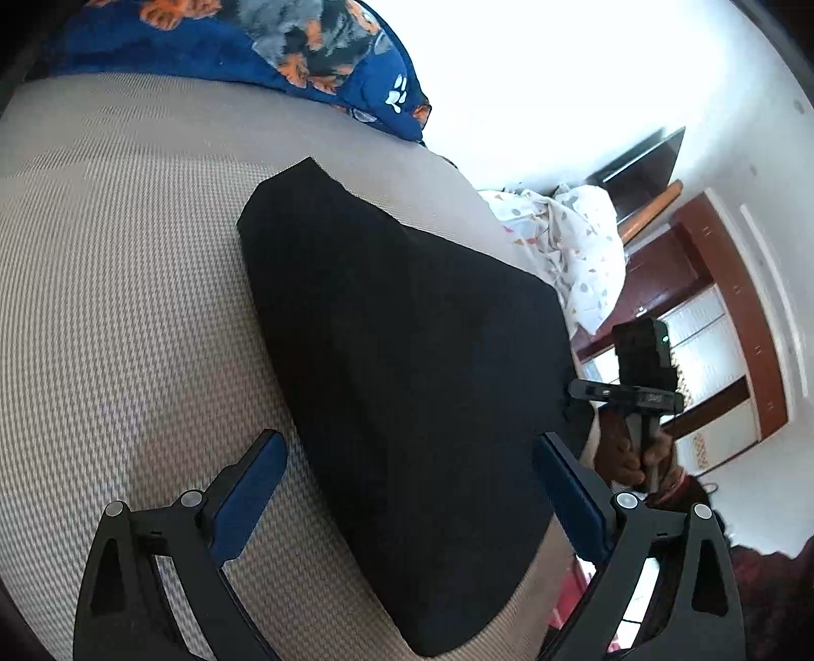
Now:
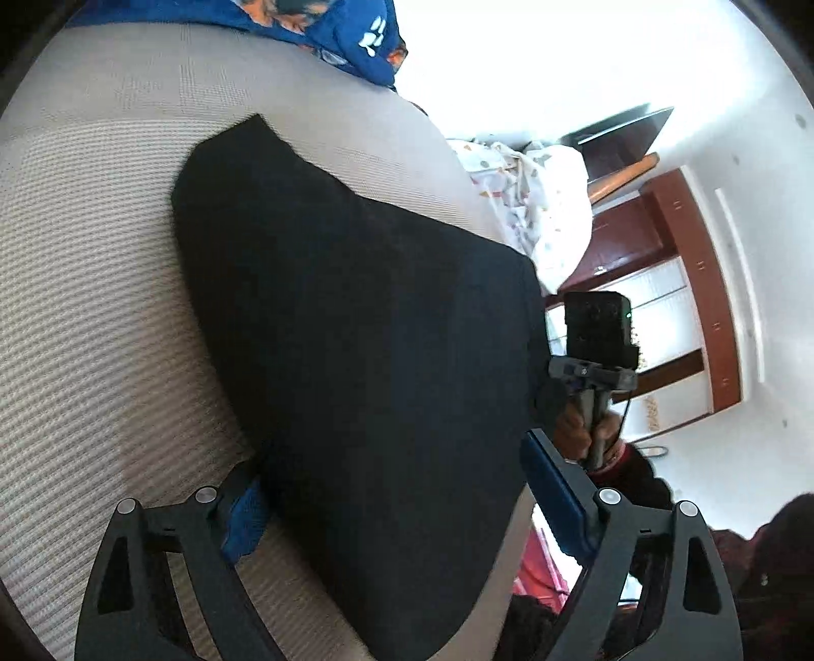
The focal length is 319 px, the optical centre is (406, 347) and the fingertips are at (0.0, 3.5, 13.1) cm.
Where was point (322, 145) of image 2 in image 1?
[365, 190]
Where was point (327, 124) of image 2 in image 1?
[368, 171]
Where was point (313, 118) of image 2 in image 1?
[355, 166]
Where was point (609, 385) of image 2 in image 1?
[655, 411]
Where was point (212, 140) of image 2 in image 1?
[273, 178]
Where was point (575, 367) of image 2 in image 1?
[595, 388]
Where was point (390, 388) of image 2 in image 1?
[429, 391]
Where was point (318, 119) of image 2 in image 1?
[360, 167]
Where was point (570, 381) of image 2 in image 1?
[606, 403]
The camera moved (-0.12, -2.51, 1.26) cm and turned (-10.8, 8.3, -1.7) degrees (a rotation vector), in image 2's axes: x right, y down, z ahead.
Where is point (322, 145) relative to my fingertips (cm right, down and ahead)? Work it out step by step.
Same point in image 1: (365, 190)
Lens distortion: too large to triangulate
Depth by eye ≈ 21.3 cm
Right of the camera ≈ -6.7 cm
Down from the camera ≈ -16.3 cm
Offset = (right, down, depth) − fingertips = (-6.7, -16.3, 21.3) − (0.0, 3.5, 13.1) = (-6.7, -19.8, 8.2) cm
Between the fingers? no
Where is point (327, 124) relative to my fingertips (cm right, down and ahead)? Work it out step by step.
Same point in image 1: (368, 171)
Lens distortion: too large to triangulate
Depth by eye ≈ 23.1 cm
Right of the camera ≈ -7.2 cm
Down from the camera ≈ -20.3 cm
Offset = (right, down, depth) − fingertips = (-7.2, -20.3, 23.1) − (0.0, 3.5, 13.1) = (-7.2, -23.8, 10.0) cm
Between the fingers? no
